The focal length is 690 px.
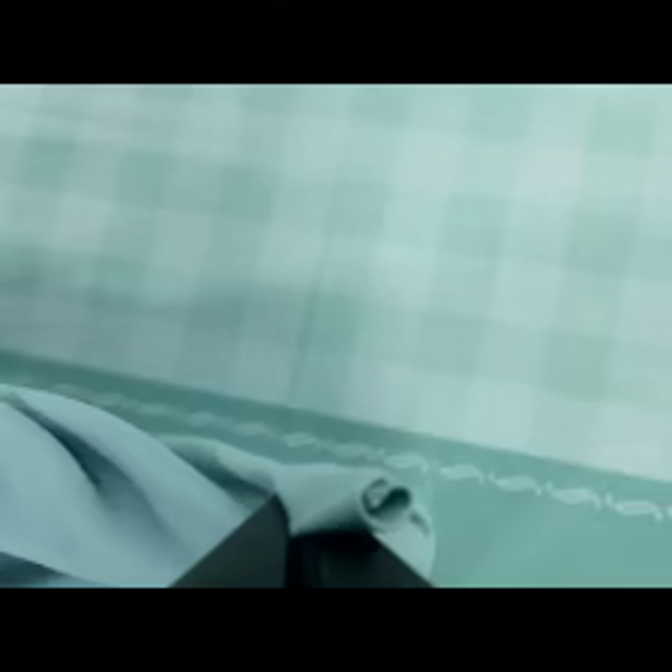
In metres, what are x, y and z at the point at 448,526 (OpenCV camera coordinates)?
(0.101, 0.098, 0.441)

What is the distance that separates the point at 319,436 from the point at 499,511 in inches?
4.90

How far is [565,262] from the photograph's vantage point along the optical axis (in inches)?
17.76

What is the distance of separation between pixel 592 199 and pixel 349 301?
0.17 m

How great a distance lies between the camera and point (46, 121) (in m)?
0.53

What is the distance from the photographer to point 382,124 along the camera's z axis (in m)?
0.49

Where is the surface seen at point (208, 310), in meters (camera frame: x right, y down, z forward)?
(-0.059, -0.044, 0.486)

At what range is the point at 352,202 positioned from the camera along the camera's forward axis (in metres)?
0.48

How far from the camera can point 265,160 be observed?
0.50 meters

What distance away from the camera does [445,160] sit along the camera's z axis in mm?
475

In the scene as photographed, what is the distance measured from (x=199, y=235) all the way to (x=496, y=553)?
0.29m

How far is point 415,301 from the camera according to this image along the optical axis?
1.529ft

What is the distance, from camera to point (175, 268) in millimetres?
494

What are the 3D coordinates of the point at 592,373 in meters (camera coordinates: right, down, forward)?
(0.192, 0.000, 0.439)

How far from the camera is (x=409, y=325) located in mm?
464

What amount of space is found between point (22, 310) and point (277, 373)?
0.638ft

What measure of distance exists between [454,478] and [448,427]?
33 mm

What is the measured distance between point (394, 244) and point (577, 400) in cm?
15.8
